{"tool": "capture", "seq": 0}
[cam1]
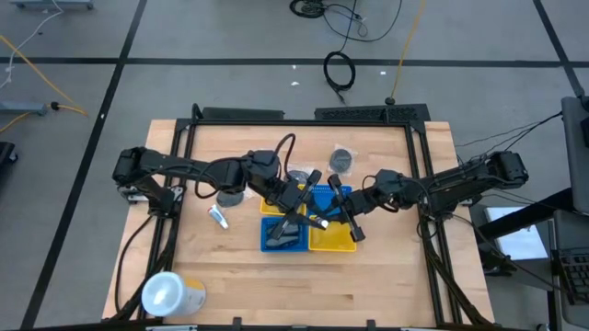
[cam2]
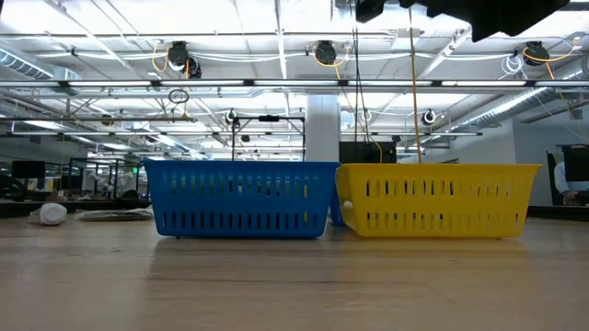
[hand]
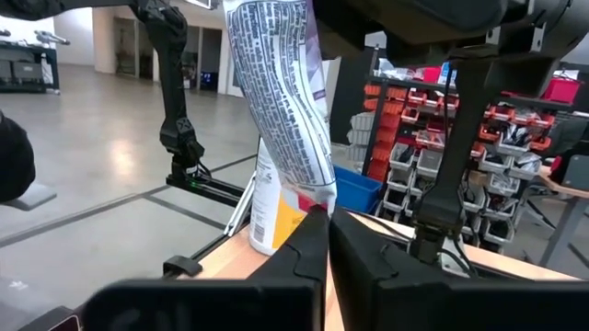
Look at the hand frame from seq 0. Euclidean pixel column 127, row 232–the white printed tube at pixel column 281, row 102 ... 2.21 meters
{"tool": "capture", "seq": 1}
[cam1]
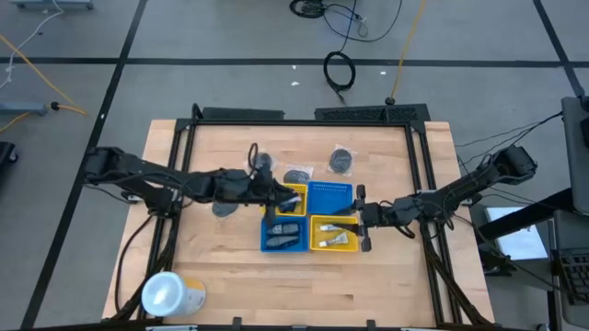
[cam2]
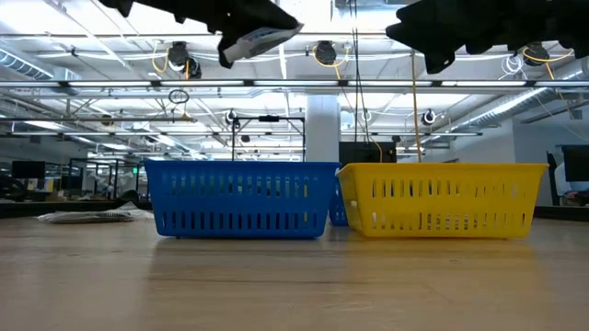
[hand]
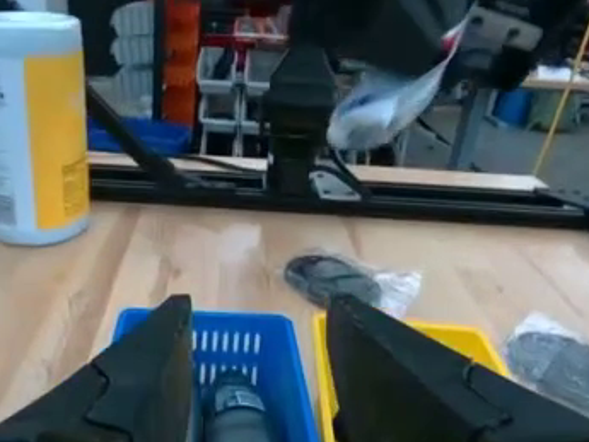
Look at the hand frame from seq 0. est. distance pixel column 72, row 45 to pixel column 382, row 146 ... 5.99 meters
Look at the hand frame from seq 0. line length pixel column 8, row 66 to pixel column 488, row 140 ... 6.24 meters
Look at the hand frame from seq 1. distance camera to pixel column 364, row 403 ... 0.09 meters
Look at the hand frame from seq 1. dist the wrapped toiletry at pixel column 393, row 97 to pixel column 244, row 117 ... 2.08 meters
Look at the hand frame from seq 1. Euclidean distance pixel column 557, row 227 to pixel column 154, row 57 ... 2.22 meters
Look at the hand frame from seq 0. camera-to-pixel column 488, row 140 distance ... 1.90 meters
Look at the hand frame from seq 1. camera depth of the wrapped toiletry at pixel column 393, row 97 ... 0.21 meters
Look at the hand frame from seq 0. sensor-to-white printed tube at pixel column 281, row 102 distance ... 0.10 meters
